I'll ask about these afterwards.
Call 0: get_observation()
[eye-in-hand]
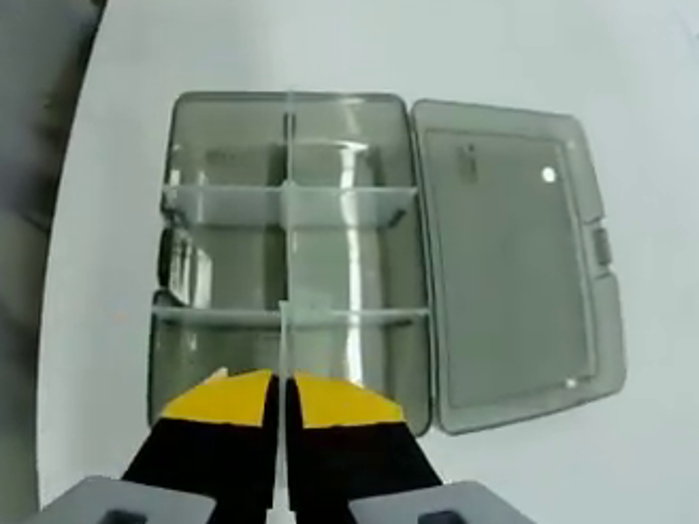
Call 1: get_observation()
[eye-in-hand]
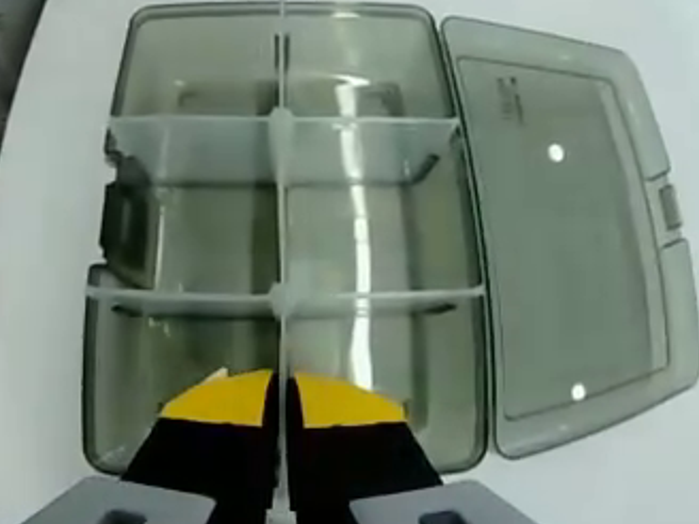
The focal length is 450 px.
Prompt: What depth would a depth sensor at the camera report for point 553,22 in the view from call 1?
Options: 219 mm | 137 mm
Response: 219 mm

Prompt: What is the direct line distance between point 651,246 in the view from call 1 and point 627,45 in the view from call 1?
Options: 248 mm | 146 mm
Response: 146 mm

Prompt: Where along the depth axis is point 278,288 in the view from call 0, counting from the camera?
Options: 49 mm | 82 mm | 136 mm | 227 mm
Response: 227 mm

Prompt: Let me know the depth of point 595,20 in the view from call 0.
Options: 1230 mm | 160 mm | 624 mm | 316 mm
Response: 316 mm

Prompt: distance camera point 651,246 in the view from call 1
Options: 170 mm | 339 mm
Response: 170 mm

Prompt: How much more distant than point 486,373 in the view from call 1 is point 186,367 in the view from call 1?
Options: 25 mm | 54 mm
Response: 25 mm

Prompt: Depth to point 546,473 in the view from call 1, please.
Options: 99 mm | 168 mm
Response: 168 mm

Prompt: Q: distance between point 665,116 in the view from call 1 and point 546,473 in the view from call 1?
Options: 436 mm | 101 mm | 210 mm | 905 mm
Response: 210 mm

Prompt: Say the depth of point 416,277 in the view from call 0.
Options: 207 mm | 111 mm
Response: 207 mm

